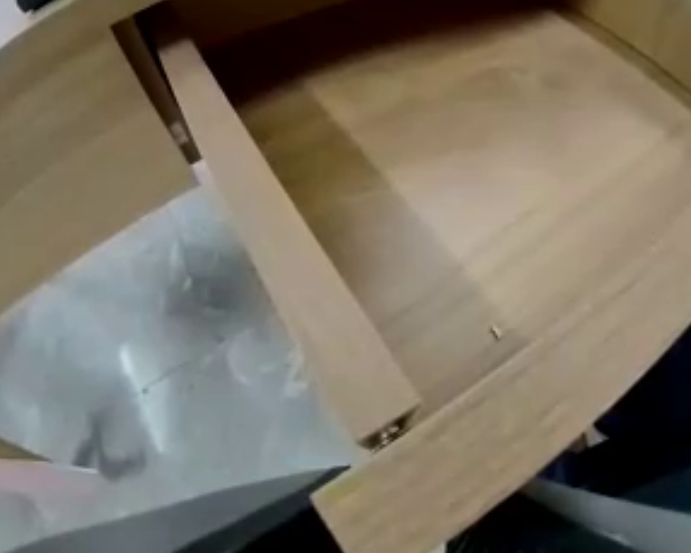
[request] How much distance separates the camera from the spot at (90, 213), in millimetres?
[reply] Roughly 206 millimetres from the viewpoint.
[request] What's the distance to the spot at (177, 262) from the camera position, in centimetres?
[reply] The spot at (177, 262) sits about 64.5 centimetres away.
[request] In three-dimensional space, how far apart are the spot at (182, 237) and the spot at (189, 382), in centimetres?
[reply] Looks like 26.5 centimetres.
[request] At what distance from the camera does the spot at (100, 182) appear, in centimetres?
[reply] Maybe 19.3 centimetres.
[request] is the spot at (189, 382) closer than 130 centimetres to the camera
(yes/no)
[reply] Yes.
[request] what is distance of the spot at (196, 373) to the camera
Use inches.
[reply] I'd say 22.1 inches.
